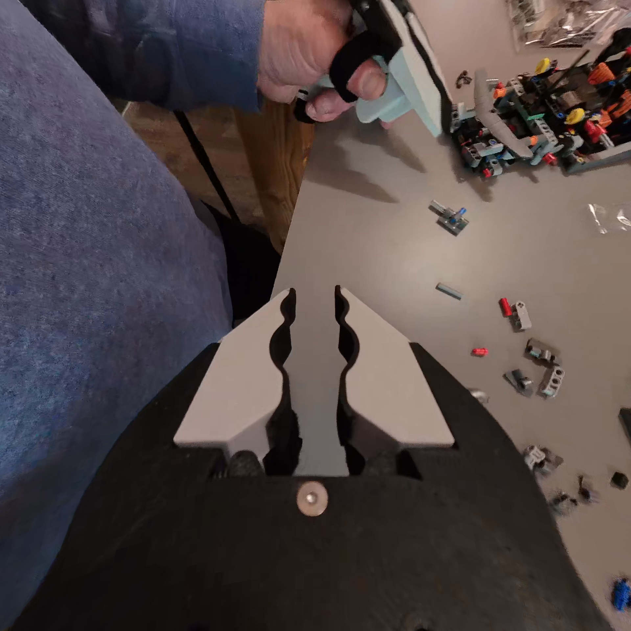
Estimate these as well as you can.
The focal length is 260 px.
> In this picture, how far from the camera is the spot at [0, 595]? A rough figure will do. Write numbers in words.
twelve centimetres
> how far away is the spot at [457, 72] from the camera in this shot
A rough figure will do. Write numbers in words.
thirty-one centimetres
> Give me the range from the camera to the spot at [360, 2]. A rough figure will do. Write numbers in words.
eighteen centimetres
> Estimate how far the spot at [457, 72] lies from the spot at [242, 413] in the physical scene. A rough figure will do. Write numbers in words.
forty-three centimetres
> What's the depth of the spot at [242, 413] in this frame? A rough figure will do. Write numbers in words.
seven centimetres
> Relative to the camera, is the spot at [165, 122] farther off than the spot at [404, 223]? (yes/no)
yes
